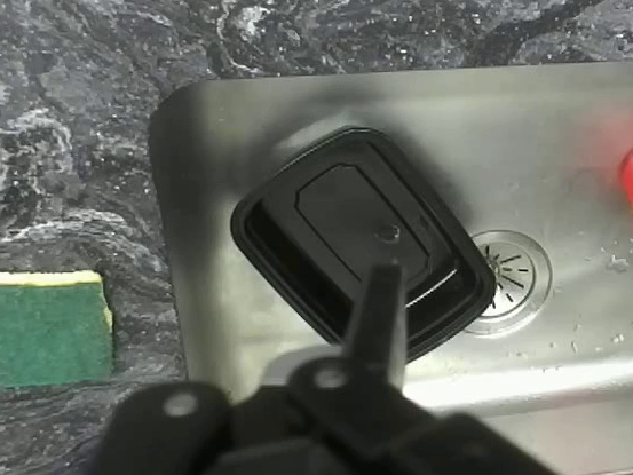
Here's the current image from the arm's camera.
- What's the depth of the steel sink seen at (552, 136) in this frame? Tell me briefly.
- Roughly 27.2 inches.
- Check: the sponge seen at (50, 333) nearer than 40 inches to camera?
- yes
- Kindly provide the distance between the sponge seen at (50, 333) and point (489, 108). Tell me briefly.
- About 14.2 inches, straight-line.
